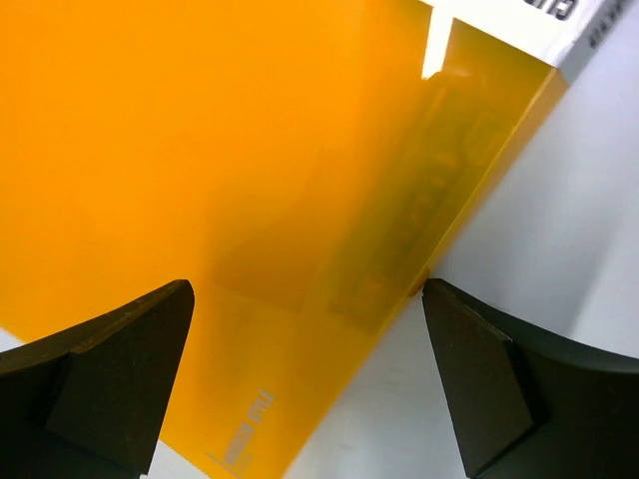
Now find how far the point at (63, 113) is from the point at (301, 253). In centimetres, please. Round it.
It comes to 11 centimeters.
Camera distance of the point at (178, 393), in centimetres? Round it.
Roughly 18 centimeters.
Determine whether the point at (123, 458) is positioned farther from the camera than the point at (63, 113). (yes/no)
no
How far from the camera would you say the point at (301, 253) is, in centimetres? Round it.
It's roughly 14 centimeters from the lens.
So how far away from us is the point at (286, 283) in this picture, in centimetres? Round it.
Looks like 15 centimeters.
